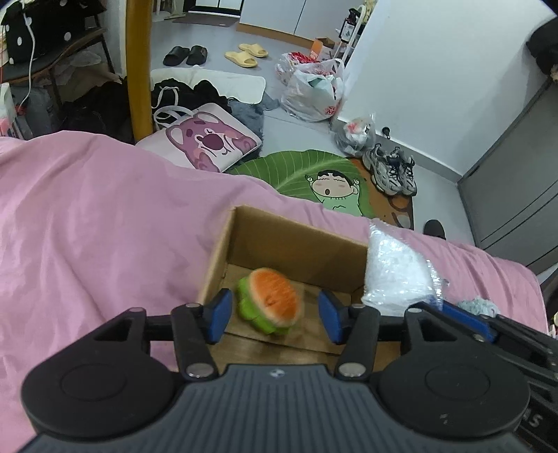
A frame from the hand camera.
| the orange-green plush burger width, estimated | 0.06 m |
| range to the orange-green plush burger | 0.21 m |
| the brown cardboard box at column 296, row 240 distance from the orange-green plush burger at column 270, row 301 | 0.05 m |
